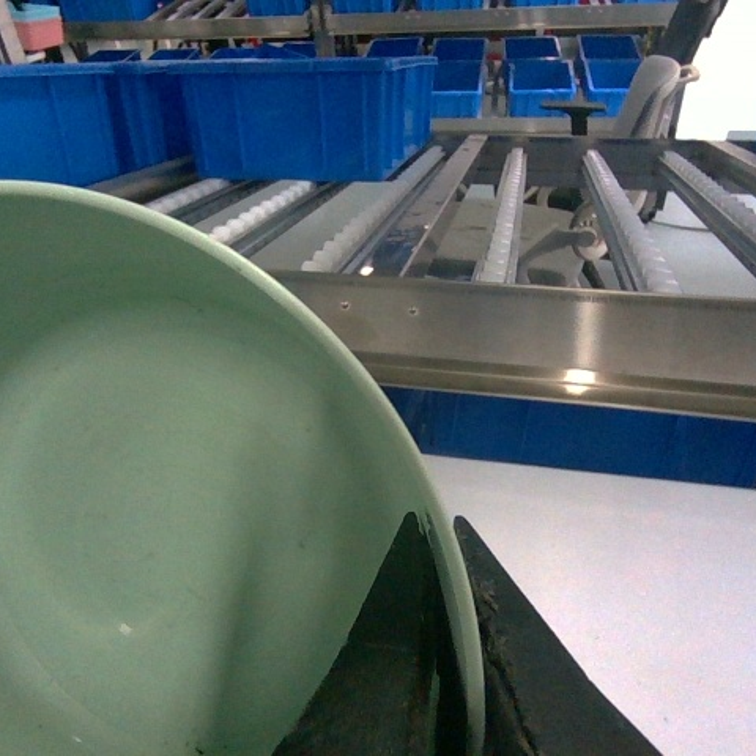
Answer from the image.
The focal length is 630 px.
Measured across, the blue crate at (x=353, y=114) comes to 0.18 m.
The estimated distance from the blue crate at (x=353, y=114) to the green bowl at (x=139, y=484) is 0.91 m.
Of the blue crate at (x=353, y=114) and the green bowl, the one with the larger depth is the blue crate.
